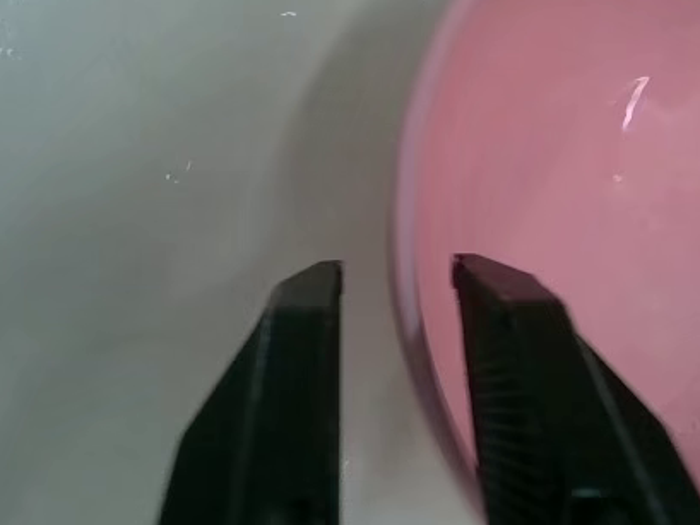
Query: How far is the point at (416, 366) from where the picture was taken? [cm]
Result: 8.9
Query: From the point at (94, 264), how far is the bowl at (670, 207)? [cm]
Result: 12.3
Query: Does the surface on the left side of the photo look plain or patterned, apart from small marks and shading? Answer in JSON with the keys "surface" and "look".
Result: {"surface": "grey surface on the left", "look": "plain"}
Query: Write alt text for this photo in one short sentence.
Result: Two black gripper fingers straddle the edge of a pink, round-rimmed object on a grey surface.
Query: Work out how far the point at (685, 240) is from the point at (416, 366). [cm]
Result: 8.6
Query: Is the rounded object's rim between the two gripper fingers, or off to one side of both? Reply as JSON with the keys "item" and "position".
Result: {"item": "rim of the rounded object", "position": "between the two gripper fingers"}
